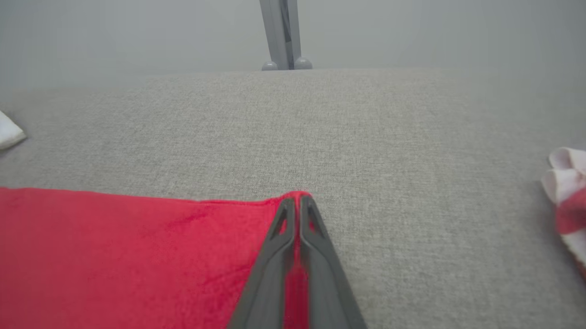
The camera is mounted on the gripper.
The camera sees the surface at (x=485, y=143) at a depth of 0.142 metres.
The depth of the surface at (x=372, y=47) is 0.489 metres.
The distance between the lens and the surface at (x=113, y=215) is 0.121 metres.
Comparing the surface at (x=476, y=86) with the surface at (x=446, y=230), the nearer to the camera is the surface at (x=446, y=230).
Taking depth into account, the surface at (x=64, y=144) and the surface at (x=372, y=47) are 0.520 metres apart.
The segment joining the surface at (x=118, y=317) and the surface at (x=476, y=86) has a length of 0.284 metres.
